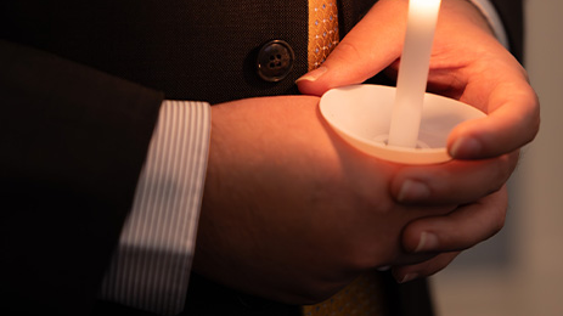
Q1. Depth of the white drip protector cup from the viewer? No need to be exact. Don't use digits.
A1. Four hundred forty-six millimetres

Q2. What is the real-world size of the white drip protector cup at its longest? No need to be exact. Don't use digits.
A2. Eighty-two millimetres

